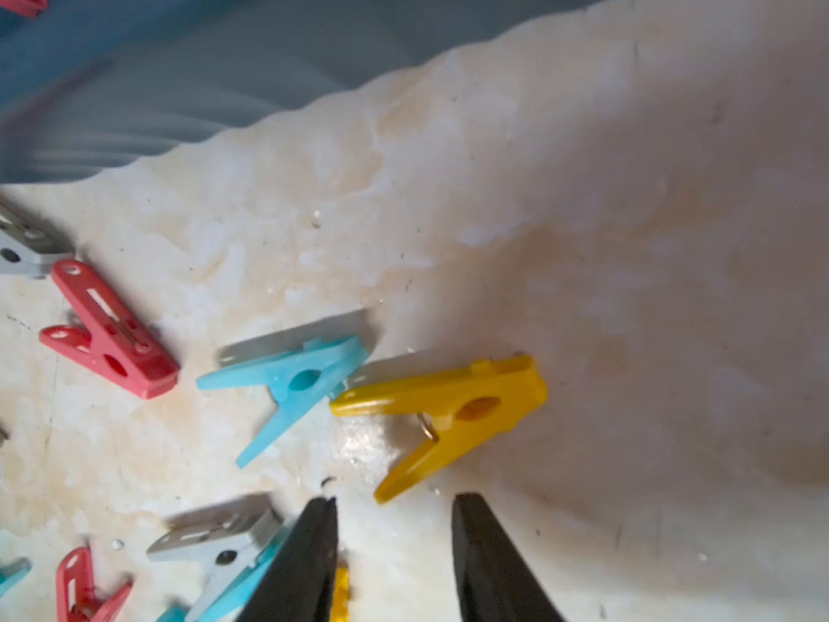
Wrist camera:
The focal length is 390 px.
If the yellow clothespin at (x=477, y=399) were mistakenly moved to exactly where the blue clothespin at (x=303, y=375) is, would it shift to the left or right?
Answer:
Left.
Which of the grey clothespin at (x=222, y=541) or the yellow clothespin at (x=477, y=399) would a wiper moving upward from the image's bottom border reach sooner?
Answer:
The grey clothespin.
Which side edge of the image is the grey clothespin at (x=222, y=541) not nearer to than the yellow clothespin at (x=477, y=399), right or left?
Answer:
Right.
